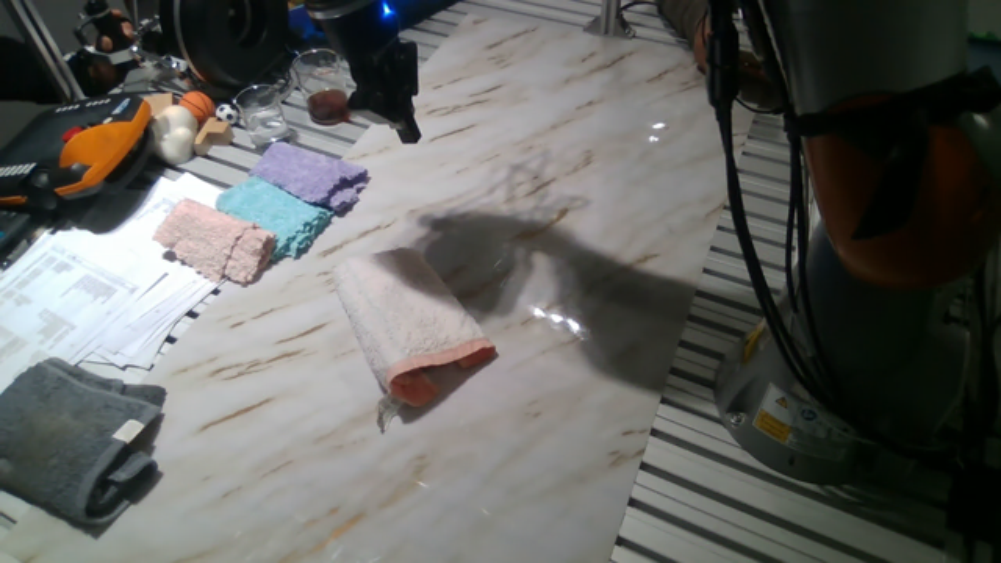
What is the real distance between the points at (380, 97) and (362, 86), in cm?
4.4
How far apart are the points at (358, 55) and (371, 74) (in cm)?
2.4
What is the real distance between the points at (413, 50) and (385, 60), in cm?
5.6
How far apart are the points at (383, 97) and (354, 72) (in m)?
0.049
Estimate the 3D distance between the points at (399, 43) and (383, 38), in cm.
6.5
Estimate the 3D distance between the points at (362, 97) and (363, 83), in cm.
1.5
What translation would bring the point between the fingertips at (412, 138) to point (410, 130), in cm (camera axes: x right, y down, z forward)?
0.1, -0.4, -2.3
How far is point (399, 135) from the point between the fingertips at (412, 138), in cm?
2.4
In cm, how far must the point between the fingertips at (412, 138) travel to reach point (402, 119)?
3.6
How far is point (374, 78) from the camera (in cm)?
75.7
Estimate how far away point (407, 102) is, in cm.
81.5
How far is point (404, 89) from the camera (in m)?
0.804
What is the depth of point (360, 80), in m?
0.752
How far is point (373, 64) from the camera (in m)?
0.753
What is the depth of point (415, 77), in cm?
82.3
